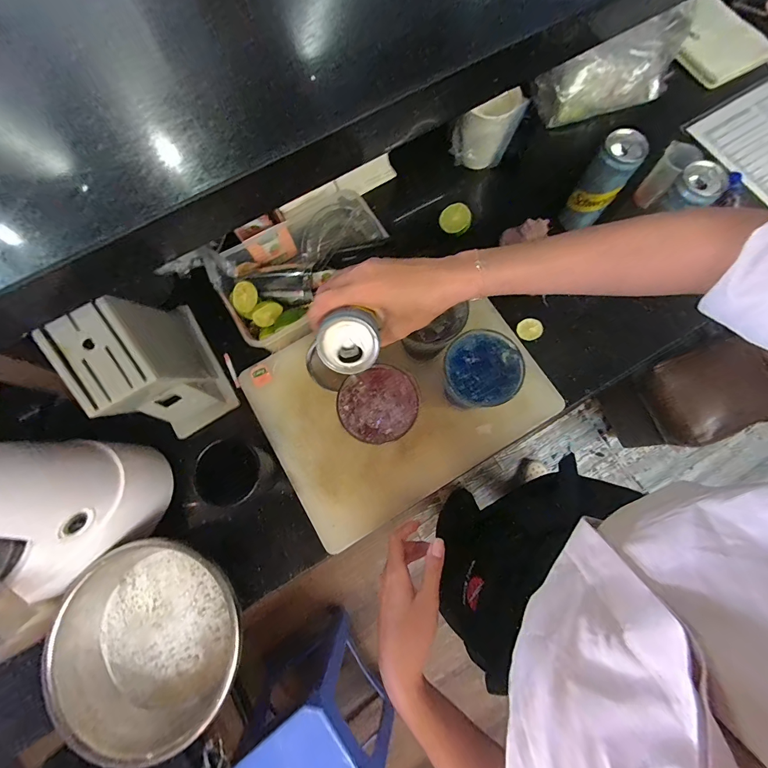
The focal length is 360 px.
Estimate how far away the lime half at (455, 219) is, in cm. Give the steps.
Edges: (438, 219), (472, 219)
Actual size: about 5.8 cm
Apparent size = 472 - 438 = 34 px
Depth = focal length * actual size / apparent size = 360 * 5.8 / 34 = 61.4 cm
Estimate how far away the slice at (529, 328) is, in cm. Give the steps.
Edges: (515, 330), (544, 330)
Actual size: about 4.5 cm
Apparent size = 544 - 515 = 29 px
Depth = focal length * actual size / apparent size = 360 * 4.5 / 29 = 55.9 cm
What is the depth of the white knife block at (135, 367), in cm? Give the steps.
Edges: (104, 295), (182, 438)
Actual size: about 21.0 cm
Apparent size = sqrt((182 - 104)^2 + (438 - 295)^2) = 163 px
Depth = focal length * actual size / apparent size = 360 * 21.0 / 163 = 46.4 cm
